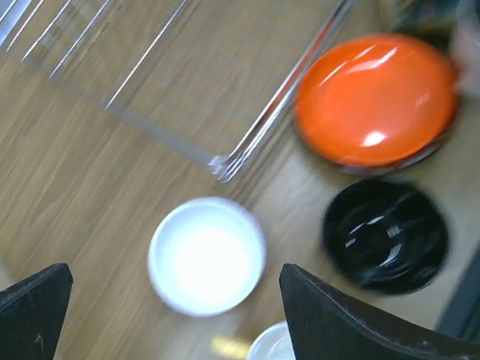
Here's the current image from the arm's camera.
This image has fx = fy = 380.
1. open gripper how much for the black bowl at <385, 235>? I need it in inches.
4.4 inches wide.
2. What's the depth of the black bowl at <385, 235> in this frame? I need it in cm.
Depth: 38.3 centimeters.
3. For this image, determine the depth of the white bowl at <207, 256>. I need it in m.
I'd estimate 0.424 meters.
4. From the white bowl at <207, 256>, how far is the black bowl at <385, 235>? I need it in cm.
18.7 centimeters or so.
